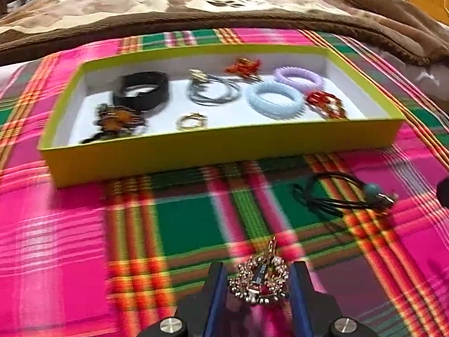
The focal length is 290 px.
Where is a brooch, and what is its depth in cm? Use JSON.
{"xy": [262, 278], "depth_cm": 13.3}
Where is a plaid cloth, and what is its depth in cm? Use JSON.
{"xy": [22, 267], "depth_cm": 12.5}
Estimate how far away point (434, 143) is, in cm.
25.8
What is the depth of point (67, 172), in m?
0.16
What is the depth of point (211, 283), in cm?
10.1
